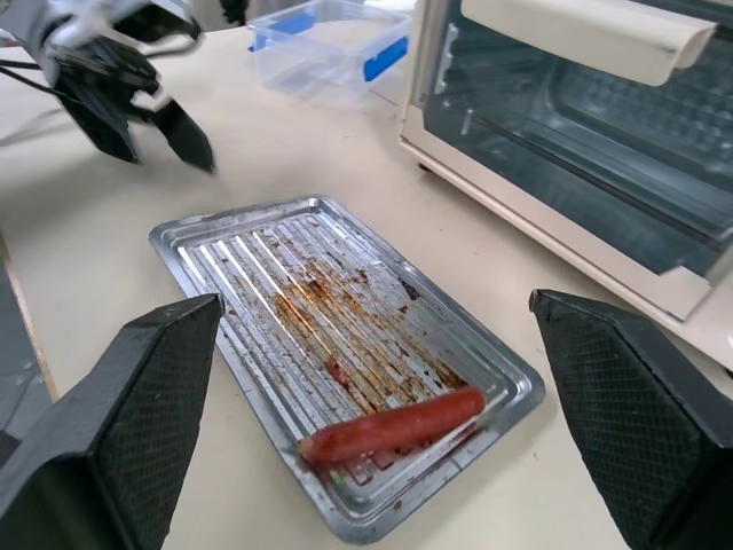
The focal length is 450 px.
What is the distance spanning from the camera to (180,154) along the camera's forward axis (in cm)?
37.6

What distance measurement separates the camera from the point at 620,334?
0.237 feet

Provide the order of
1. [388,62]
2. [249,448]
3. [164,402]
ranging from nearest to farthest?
1. [164,402]
2. [249,448]
3. [388,62]

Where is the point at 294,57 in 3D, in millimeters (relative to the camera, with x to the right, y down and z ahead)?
(-76, -255, 531)

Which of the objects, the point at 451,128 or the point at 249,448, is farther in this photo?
the point at 451,128

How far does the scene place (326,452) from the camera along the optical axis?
0.20 metres

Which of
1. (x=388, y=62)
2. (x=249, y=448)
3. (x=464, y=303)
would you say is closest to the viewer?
(x=249, y=448)

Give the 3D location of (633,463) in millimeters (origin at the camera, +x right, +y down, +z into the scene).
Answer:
(41, 28, 67)

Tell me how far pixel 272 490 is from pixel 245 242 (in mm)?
187

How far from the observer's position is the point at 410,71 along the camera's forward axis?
1.239 ft

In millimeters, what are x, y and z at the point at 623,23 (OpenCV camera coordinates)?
(128, -122, 217)

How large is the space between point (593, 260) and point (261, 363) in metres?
0.23

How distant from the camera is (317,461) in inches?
8.12

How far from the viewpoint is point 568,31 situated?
0.24 metres

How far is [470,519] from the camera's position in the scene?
0.20 m

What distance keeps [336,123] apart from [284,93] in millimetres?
106

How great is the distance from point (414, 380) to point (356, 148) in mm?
302

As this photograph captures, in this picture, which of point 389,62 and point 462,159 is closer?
point 462,159

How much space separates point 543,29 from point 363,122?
0.997ft

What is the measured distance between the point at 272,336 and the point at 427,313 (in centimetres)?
10.1

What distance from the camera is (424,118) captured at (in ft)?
1.27

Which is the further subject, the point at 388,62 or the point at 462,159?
the point at 388,62

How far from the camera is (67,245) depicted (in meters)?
0.33
